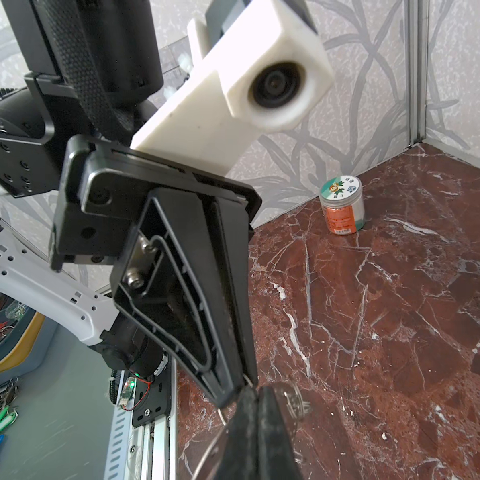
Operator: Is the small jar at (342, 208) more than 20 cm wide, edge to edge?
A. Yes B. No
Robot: B. No
